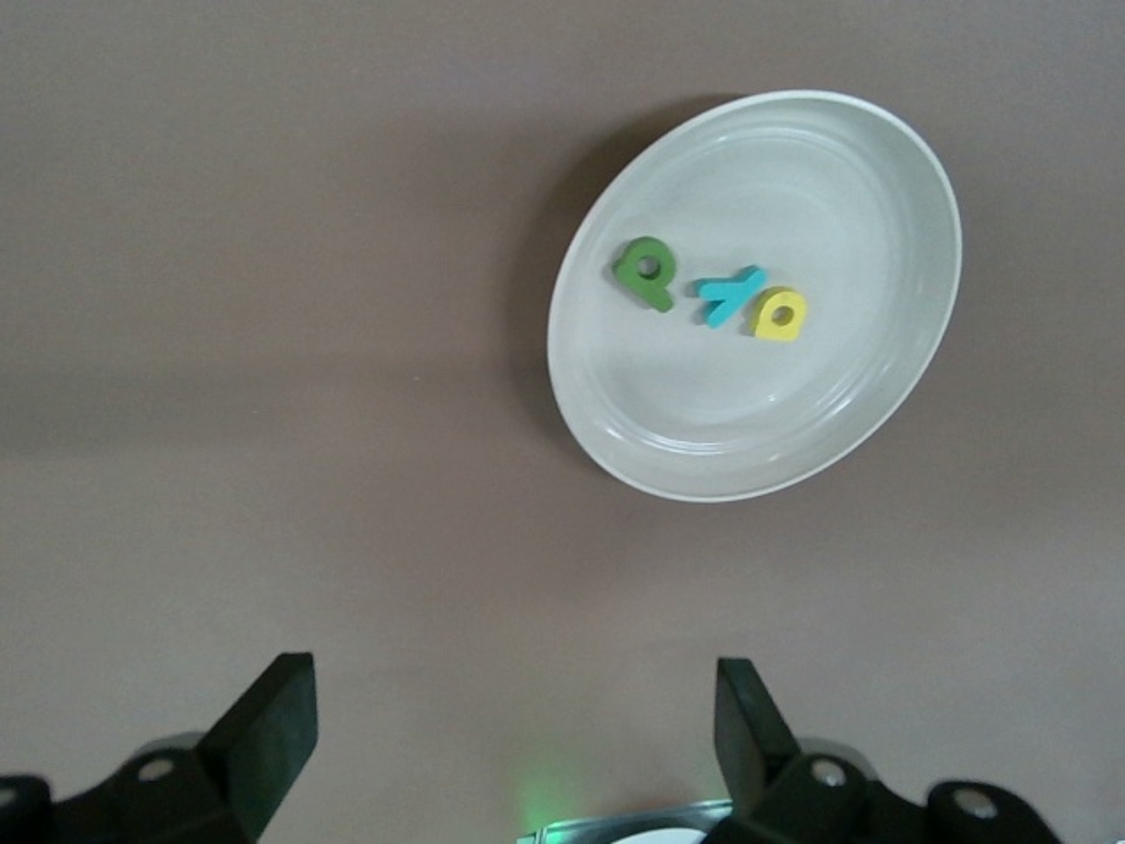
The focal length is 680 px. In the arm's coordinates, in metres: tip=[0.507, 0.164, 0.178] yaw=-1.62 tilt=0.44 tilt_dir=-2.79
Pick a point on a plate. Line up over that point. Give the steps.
Plate: at (879, 407)
Spot straight below the gripper: (467, 361)
Gap right in the picture ~ 0.209 m
Gap up in the picture ~ -0.036 m
Picture right, in the arm's axes = (cos(yaw), sin(yaw)) = (cos(-1.62), sin(-1.62)) = (-0.049, -0.999)
Picture up, in the arm's axes = (-sin(yaw), cos(yaw)) = (0.999, -0.049)
Move = gap right * picture right + gap up * picture up = 0.209 * (-0.049, -0.999) + (-0.036) * (0.999, -0.049) = (-0.046, -0.207) m
New position = tip + move = (0.507, 0.164) + (-0.046, -0.207) = (0.461, -0.043) m
Distance to move = sqrt((-0.046)**2 + (-0.207)**2) = 0.212 m
Lined up before the move (within 0.02 m)? 0.212 >= 0.02, so no
